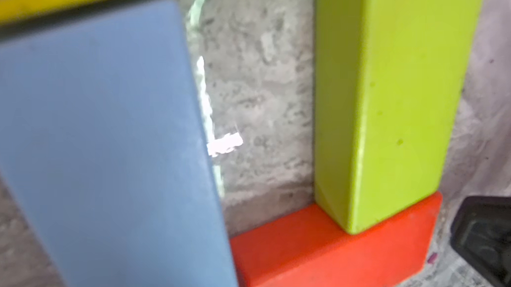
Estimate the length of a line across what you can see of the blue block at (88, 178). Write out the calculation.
Actual size ≈ 2.8 cm
Edges: (22, 213), (202, 120)
Size in the image = √((202 − 22)² + (213 − 120)²) = 203 px
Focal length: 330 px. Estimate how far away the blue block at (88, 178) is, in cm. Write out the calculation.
Distance = focal length × actual size ÷ size in the image = 330 × 2.8 ÷ 203 = 4.6 cm
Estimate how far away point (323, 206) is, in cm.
8.9
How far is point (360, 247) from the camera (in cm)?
8.4
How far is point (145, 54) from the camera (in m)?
0.044
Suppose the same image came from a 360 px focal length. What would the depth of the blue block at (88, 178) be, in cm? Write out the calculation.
Distance = focal length × actual size ÷ size in the image = 360 × 2.8 ÷ 203 = 5.0 cm
